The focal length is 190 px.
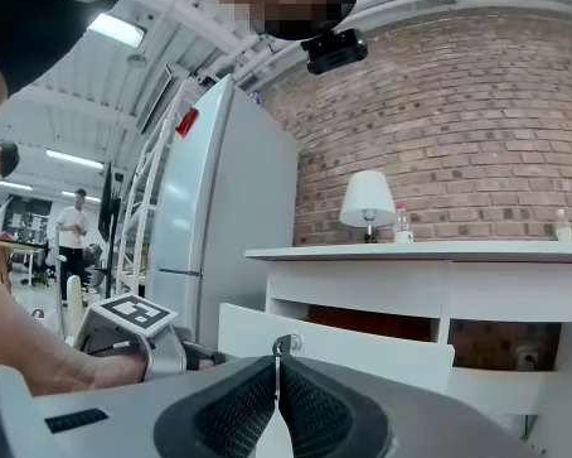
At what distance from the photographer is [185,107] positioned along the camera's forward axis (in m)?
1.180

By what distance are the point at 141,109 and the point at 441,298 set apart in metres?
3.572

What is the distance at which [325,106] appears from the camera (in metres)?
1.139

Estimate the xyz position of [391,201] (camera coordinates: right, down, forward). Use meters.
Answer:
(0.368, -0.106, 0.629)

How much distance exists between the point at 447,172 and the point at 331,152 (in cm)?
58.3

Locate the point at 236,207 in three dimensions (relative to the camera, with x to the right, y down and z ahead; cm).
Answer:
(-18.1, -8.1, 68.8)

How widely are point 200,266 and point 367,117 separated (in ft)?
3.522

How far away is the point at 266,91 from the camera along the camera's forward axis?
164.9 cm

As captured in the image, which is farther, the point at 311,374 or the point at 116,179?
the point at 116,179

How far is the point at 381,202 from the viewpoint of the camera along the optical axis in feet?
1.986

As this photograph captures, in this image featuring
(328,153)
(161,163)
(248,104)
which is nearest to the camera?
(248,104)

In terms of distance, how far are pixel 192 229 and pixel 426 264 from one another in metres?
0.576

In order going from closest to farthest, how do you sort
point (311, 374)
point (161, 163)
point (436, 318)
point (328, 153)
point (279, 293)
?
point (311, 374) → point (436, 318) → point (279, 293) → point (328, 153) → point (161, 163)

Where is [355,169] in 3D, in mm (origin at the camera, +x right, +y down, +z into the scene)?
(344, -299, 915)

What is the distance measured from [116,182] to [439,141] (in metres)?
3.067

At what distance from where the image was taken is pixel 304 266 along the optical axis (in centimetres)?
33.6

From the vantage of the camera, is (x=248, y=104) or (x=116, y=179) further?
(x=116, y=179)

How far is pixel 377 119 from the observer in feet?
2.951

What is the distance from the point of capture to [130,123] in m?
2.240

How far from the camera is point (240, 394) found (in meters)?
0.058

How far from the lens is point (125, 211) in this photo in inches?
83.79

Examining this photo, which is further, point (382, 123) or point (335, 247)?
point (382, 123)

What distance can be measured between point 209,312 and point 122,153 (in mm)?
4359
